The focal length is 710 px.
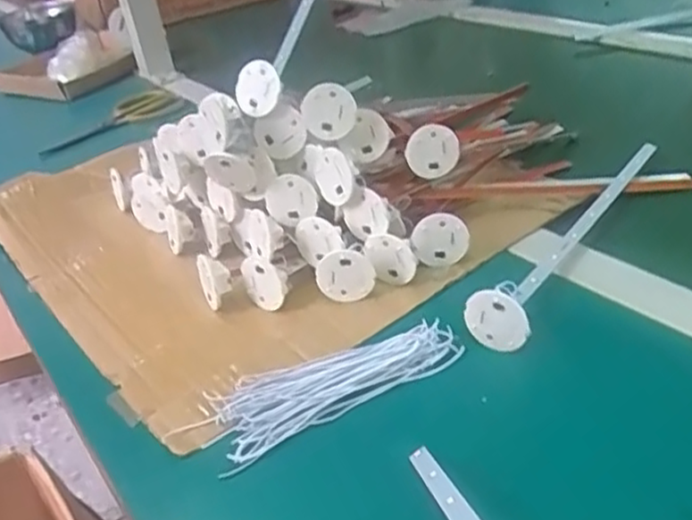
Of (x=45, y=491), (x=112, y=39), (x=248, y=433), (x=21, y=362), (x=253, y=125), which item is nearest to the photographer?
(x=248, y=433)

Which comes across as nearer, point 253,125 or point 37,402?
point 253,125

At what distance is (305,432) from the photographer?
0.389 meters

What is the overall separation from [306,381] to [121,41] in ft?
2.850

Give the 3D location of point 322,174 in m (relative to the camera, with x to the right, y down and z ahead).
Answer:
(-0.016, -0.060, 0.497)

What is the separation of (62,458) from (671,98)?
1.358 meters

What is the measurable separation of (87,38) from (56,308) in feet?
2.411

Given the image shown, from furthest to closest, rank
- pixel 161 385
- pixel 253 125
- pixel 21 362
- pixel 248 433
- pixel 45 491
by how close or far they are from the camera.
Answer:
pixel 21 362 > pixel 45 491 > pixel 253 125 > pixel 161 385 > pixel 248 433

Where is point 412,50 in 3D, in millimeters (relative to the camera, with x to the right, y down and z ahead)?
(123, -384, 1301)

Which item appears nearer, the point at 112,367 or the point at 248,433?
the point at 248,433

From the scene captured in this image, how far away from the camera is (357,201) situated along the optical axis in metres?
0.486

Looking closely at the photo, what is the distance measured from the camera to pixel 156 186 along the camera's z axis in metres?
0.618

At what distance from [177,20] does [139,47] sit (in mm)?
382

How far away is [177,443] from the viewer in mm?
393

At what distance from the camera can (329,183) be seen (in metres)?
0.494

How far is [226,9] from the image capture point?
1.462 metres

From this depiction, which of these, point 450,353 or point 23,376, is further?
point 23,376

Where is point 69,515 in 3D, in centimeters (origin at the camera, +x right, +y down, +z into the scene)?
(-41.1, 37.9, 104.9)

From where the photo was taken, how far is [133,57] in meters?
1.101

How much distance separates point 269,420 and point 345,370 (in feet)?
0.171

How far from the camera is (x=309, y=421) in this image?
0.391 meters

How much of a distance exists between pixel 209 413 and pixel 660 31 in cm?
80.9

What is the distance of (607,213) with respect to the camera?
535mm
